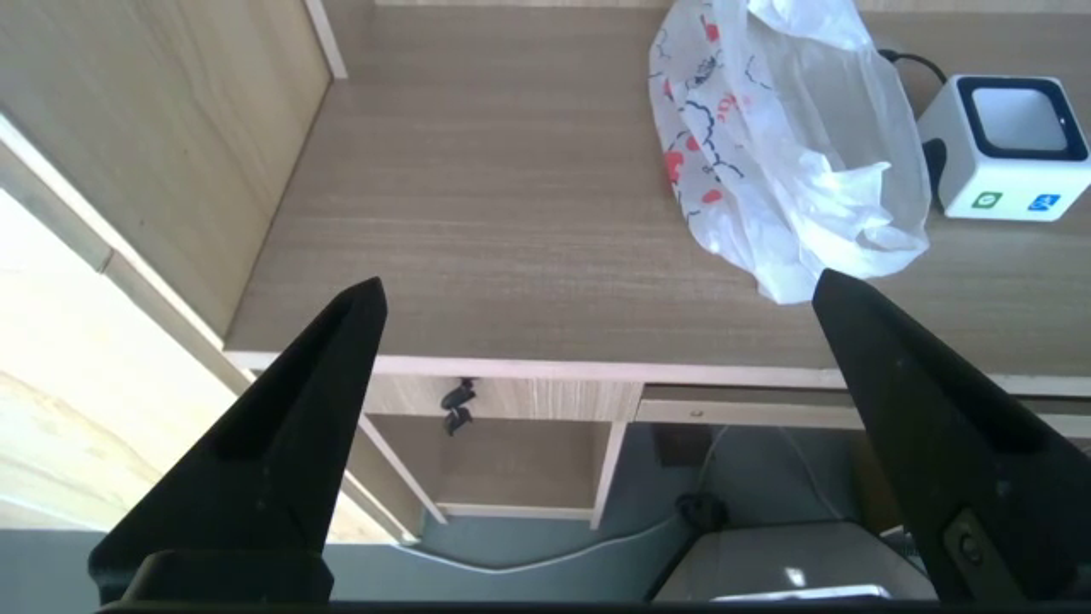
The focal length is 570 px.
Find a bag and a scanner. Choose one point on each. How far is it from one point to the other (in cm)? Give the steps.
Bag: at (785, 145), depth ≈ 35.1 cm
Scanner: at (1008, 145), depth ≈ 44.1 cm
Gap in the image plane ≈ 21.5 cm
Depth gap = 44.1 - 35.1 = 9.0 cm
Straight-line distance = sqrt(gap in the image plane^2 + depth gap^2) = sqrt(21.5^2 + 9.0^2) = 23.3 cm
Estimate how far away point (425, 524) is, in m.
1.004
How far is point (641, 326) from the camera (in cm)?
40.9
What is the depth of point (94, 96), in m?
0.282
